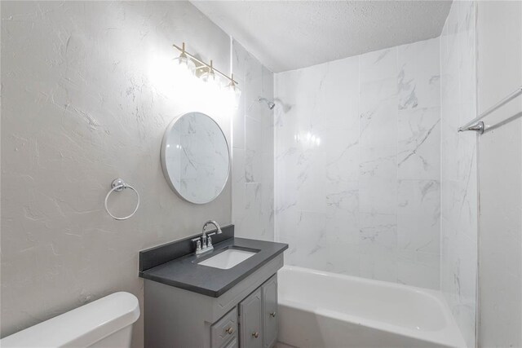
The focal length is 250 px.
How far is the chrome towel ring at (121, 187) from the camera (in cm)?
120.0
